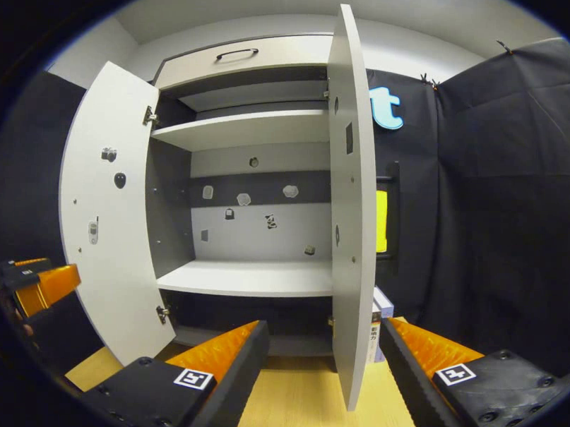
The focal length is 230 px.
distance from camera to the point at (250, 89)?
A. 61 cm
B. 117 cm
A.
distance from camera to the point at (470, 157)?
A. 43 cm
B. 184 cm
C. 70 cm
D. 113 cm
C.
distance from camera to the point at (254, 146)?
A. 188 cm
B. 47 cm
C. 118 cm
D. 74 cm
D.
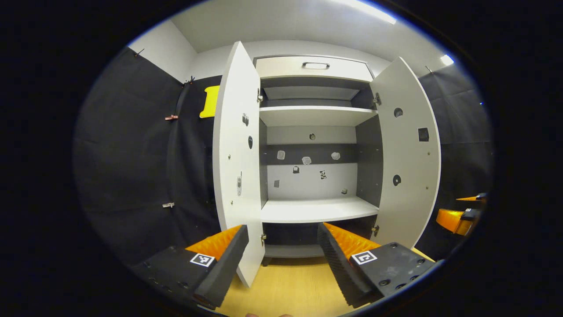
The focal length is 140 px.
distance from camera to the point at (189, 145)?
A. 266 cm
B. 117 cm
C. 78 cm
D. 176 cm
C.
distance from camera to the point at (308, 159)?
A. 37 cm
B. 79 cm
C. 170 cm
B.
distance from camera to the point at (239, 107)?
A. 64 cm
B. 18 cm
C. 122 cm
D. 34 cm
D.
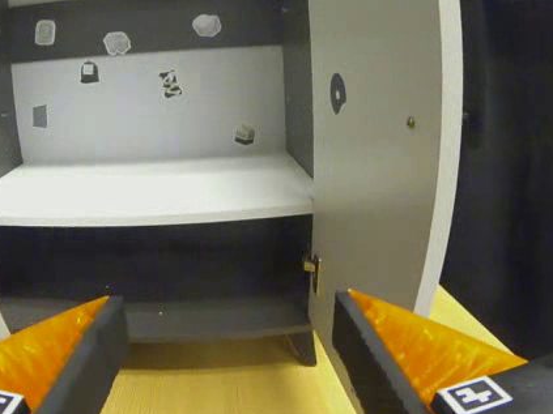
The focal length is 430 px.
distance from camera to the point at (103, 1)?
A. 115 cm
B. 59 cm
B.
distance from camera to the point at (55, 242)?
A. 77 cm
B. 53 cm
A.
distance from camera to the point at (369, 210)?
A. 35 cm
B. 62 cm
A.
